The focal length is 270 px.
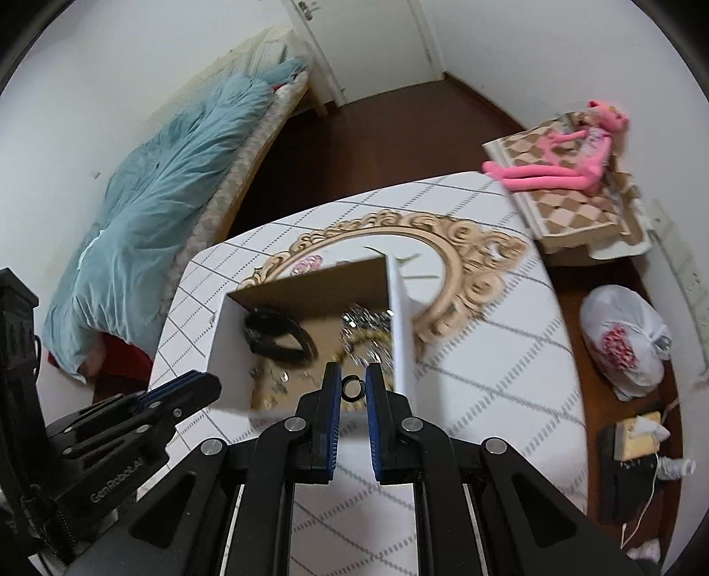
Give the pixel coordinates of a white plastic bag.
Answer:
[624,340]

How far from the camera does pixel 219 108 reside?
0.963 meters

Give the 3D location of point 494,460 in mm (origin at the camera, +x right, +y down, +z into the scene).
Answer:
(38, 43, 57)

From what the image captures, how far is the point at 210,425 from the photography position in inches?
10.71

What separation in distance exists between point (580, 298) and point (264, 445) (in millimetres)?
823

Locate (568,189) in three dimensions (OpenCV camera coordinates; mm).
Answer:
(551, -286, 492)

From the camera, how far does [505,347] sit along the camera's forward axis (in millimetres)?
206

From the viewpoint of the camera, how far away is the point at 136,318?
37.2 cm

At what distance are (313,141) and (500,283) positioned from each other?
1.785m

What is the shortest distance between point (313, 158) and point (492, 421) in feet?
5.321

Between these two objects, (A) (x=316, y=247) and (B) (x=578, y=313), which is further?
(B) (x=578, y=313)

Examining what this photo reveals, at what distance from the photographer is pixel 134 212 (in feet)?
1.389

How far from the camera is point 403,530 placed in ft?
0.519

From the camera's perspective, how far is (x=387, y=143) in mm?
1272

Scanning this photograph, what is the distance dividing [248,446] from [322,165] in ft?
5.015

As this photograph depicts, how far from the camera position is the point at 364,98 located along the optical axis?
5.968 ft

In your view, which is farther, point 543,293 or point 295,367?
point 295,367

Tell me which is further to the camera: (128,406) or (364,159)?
(364,159)
